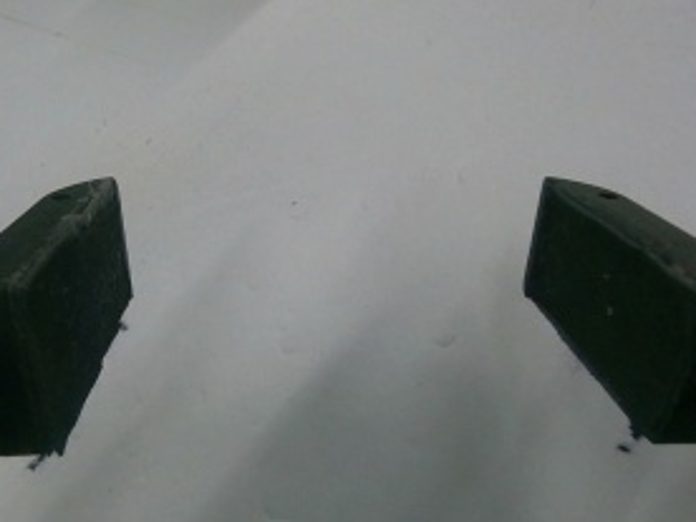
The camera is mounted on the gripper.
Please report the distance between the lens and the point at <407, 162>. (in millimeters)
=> The estimated depth of the point at <407, 162> from the camera is 155 mm.
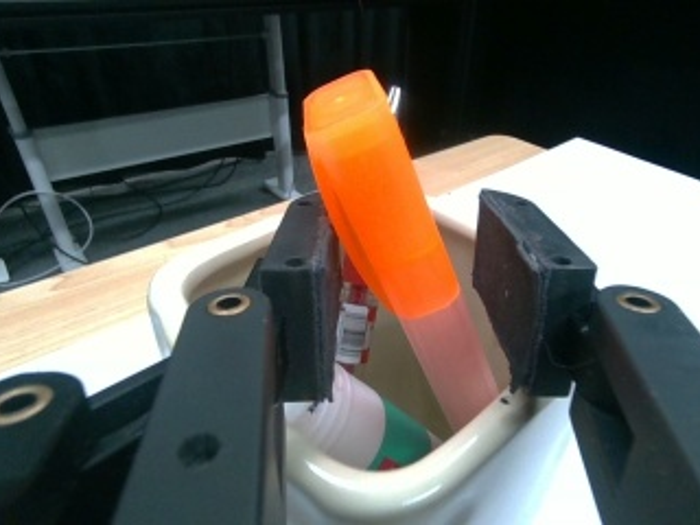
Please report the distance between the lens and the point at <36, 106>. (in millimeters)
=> The estimated depth of the point at <36, 106> from the camera is 1286 mm.
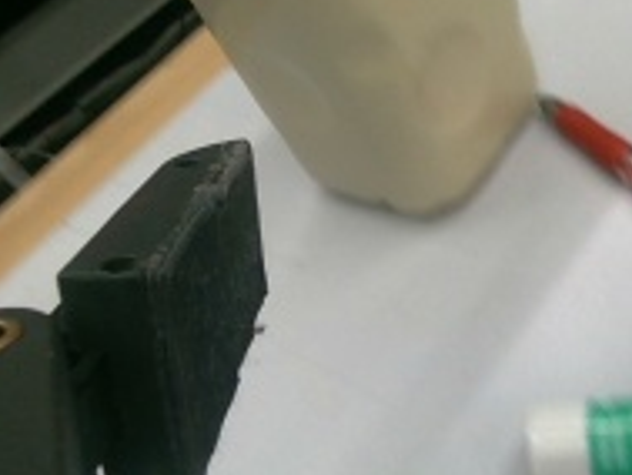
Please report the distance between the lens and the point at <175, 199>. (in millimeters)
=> The estimated depth of the point at <175, 199> from the camera is 97 mm.
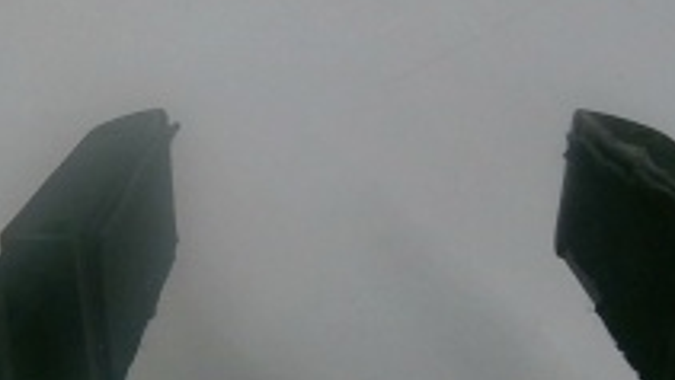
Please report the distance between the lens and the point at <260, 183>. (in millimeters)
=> The estimated depth of the point at <260, 183> from the camera is 176 mm.
